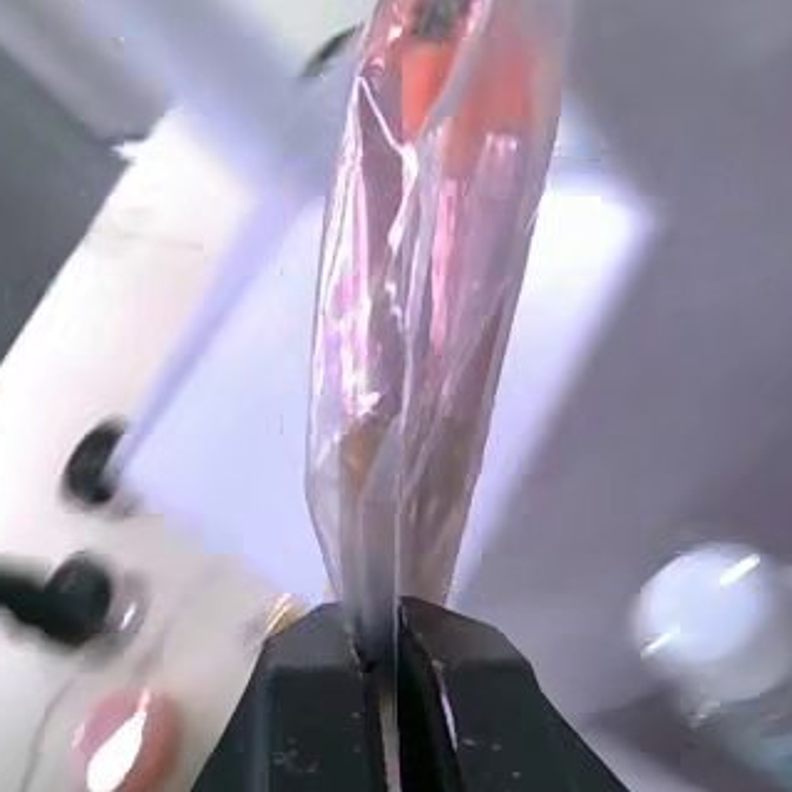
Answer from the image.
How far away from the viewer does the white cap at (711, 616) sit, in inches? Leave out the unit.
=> 6.7
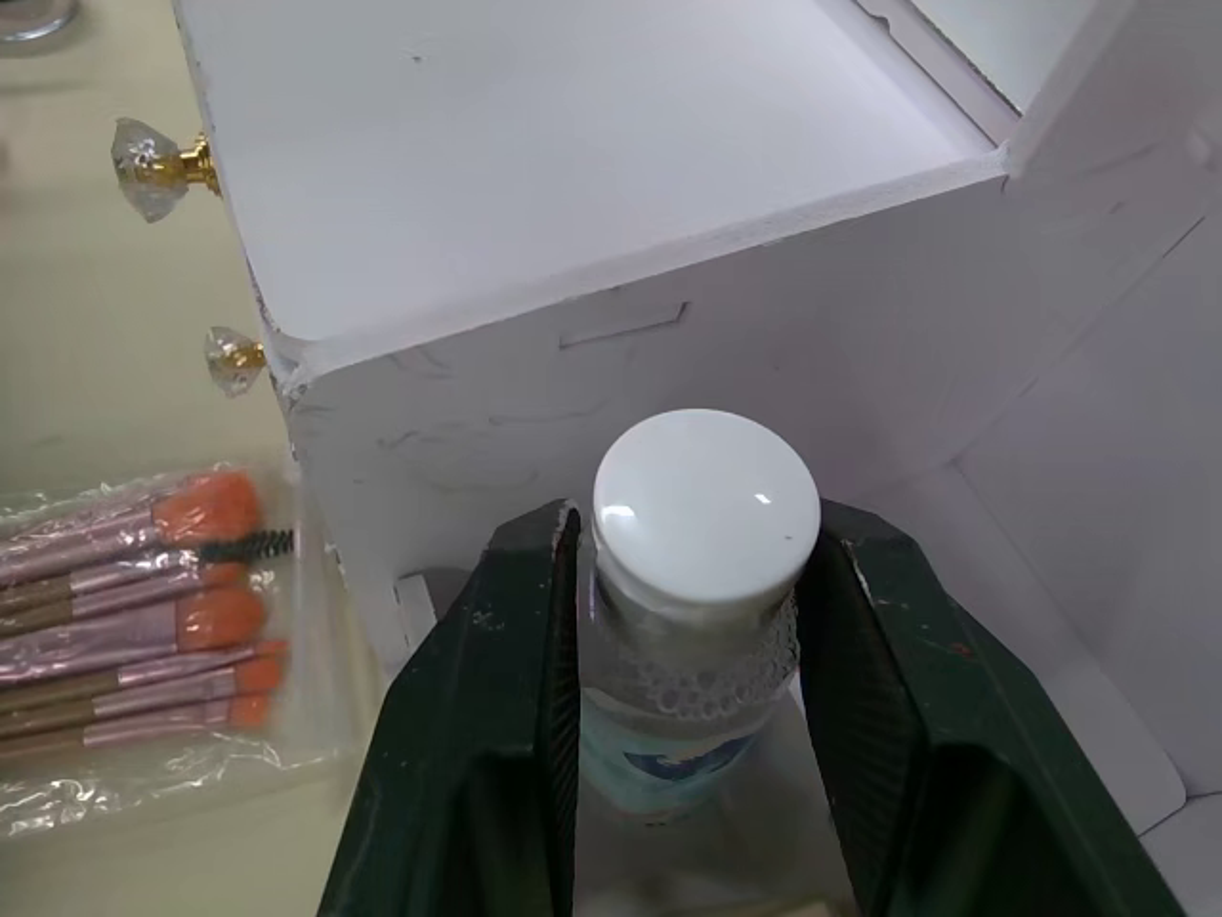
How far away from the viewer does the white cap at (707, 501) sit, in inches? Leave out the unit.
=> 3.0
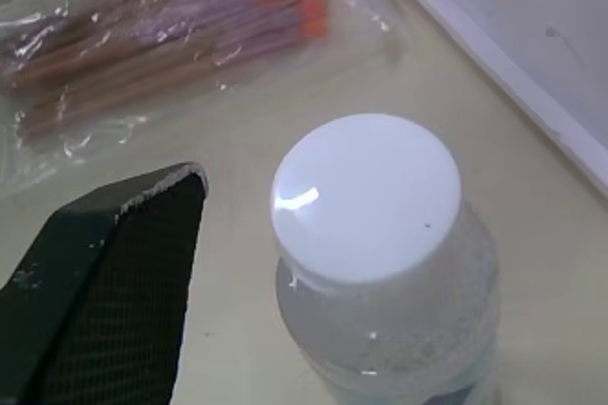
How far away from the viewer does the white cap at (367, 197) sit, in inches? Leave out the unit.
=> 3.2
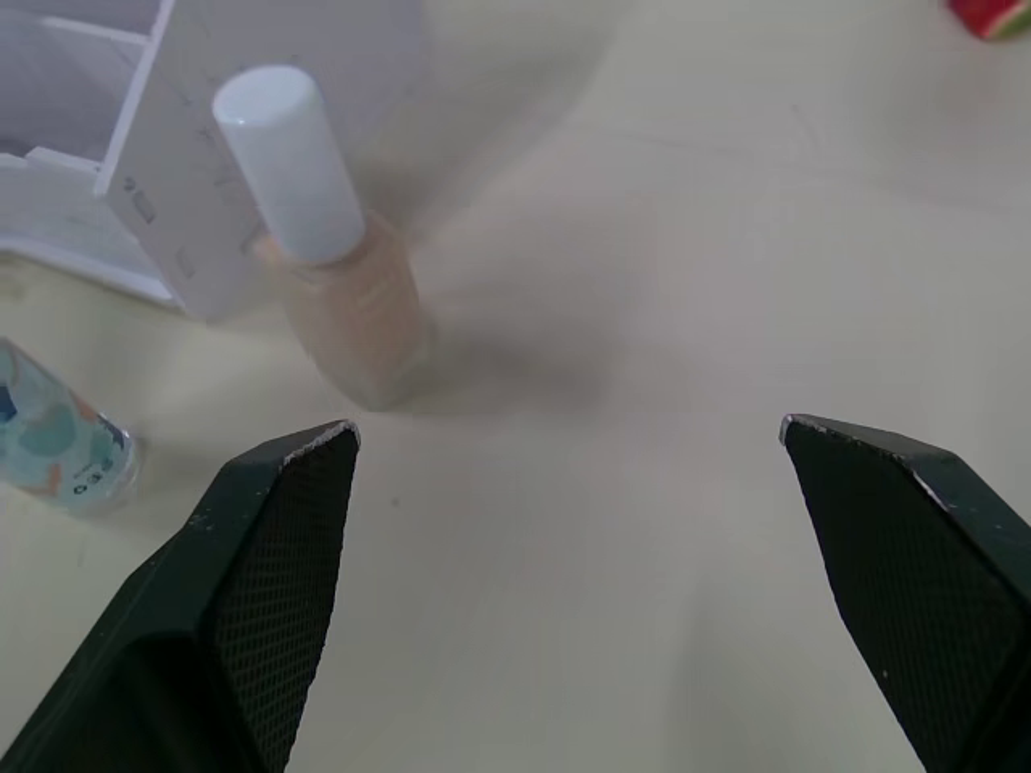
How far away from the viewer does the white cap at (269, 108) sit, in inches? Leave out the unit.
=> 5.6
